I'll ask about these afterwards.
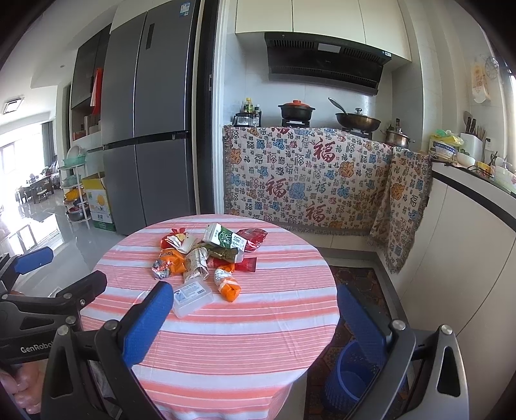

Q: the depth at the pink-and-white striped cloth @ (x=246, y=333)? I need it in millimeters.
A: Approximately 332 mm.
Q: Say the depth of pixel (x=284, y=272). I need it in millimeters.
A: The depth is 493 mm.
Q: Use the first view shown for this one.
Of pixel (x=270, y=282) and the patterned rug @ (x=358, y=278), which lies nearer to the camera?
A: Pixel (x=270, y=282), I think.
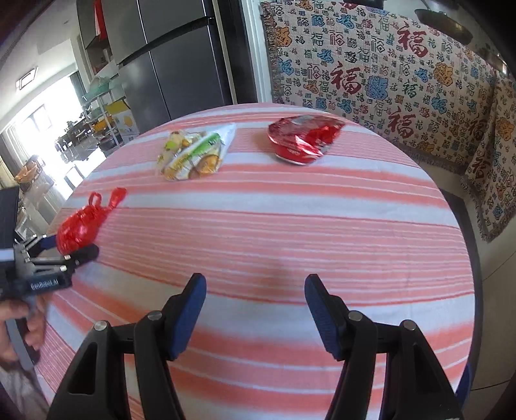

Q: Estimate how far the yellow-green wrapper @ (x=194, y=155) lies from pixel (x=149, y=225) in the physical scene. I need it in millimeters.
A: ~90 mm
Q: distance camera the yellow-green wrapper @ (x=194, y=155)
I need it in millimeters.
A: About 200 mm.
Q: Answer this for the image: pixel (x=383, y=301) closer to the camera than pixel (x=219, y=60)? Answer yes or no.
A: Yes
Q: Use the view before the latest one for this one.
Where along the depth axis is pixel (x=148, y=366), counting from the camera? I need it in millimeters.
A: Approximately 239 mm.
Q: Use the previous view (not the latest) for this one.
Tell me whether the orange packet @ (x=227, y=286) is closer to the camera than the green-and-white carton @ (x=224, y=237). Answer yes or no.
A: Yes
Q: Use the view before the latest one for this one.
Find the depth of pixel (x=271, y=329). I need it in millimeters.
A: 343 mm.
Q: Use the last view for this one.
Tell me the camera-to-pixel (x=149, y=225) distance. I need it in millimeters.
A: Roughly 192 mm from the viewpoint.
